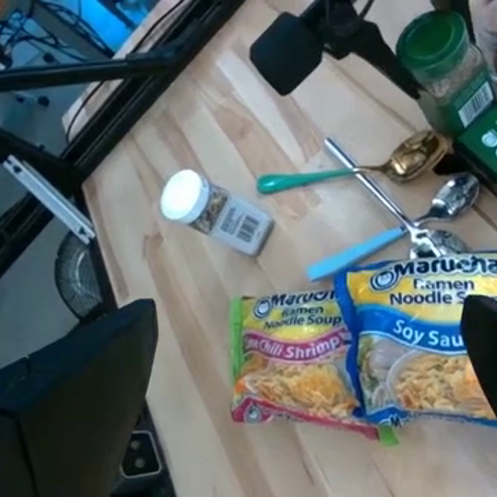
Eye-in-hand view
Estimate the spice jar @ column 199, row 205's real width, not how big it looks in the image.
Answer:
Approximately 41 mm
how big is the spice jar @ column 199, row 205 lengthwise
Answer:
Approximately 106 mm
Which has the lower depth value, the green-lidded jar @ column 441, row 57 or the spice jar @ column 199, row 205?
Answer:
The green-lidded jar
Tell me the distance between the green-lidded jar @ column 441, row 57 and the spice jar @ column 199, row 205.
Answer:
Approximately 206 mm
